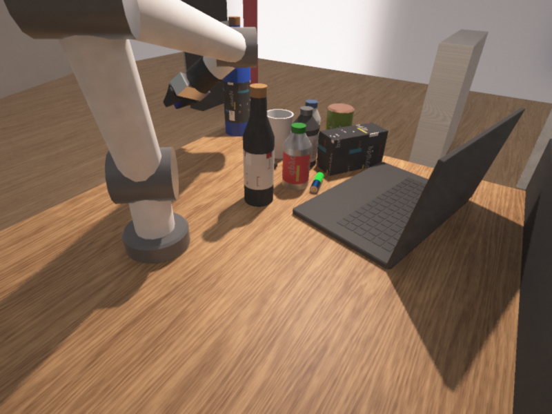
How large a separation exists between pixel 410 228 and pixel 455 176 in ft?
0.34

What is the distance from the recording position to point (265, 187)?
2.270ft

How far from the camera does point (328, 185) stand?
793 mm

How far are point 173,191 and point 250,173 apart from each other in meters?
0.19

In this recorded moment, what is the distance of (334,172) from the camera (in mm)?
830

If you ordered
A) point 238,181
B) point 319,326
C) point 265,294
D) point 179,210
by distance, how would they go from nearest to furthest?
point 319,326 < point 265,294 < point 179,210 < point 238,181

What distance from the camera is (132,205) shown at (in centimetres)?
53.5

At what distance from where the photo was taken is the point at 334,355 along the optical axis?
1.440 ft

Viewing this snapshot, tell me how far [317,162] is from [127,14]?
24.01 inches

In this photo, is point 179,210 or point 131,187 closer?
point 131,187

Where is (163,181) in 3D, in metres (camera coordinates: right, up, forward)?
(-0.160, 0.037, 0.502)

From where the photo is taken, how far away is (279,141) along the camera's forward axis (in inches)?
34.26

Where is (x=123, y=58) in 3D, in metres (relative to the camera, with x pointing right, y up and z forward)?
(-0.153, 0.149, 0.353)

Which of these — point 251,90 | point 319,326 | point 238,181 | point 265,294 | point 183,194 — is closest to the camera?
point 319,326

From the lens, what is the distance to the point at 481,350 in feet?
1.47

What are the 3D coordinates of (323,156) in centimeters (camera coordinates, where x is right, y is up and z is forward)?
(11.2, 11.8, 83.6)

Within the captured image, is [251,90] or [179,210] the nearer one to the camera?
[251,90]

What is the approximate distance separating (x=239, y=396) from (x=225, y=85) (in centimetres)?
77.5

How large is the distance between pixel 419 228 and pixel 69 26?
19.85 inches

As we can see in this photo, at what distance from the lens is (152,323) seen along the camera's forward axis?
1.547 ft

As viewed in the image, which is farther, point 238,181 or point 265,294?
point 238,181

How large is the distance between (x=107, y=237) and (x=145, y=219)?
0.421 ft

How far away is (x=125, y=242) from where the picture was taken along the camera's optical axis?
0.56 m
